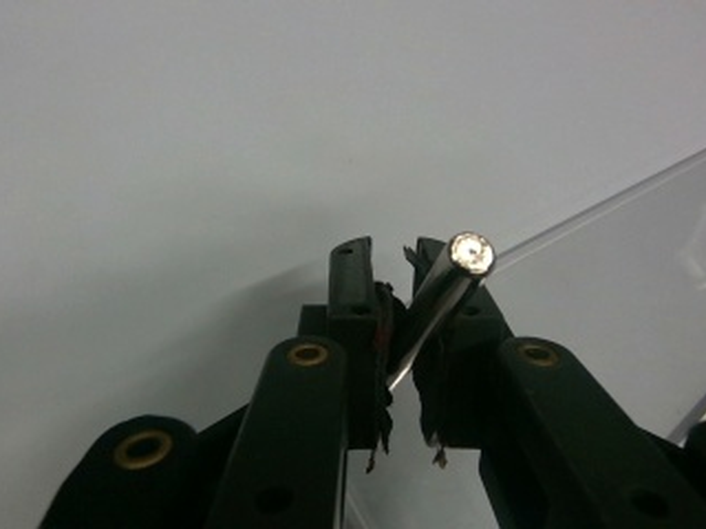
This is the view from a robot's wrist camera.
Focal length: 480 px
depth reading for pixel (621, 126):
187 millimetres
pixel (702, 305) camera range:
149 millimetres
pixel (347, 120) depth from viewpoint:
160 millimetres
